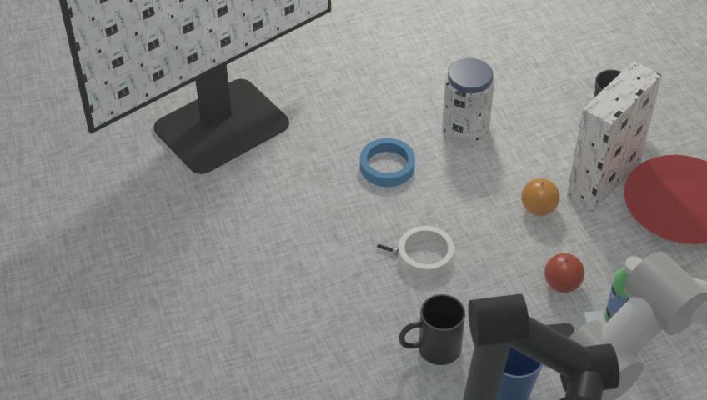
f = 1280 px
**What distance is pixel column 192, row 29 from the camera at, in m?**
2.22 m

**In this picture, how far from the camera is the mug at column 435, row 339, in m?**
2.03 m

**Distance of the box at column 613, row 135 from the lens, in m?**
2.17 m

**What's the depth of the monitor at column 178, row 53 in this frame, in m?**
2.24 m

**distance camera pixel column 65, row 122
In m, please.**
2.45 m

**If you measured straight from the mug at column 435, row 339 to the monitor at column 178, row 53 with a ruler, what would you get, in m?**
0.68 m

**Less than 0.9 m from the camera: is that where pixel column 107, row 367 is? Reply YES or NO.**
NO

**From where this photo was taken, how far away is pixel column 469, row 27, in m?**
2.63 m

